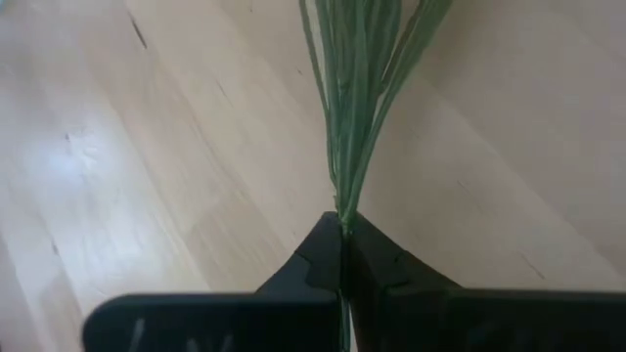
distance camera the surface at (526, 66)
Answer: 109 mm
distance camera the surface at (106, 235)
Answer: 186 mm
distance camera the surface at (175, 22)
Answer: 176 mm
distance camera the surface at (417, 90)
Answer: 123 mm
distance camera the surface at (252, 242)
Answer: 146 mm
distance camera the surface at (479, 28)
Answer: 116 mm
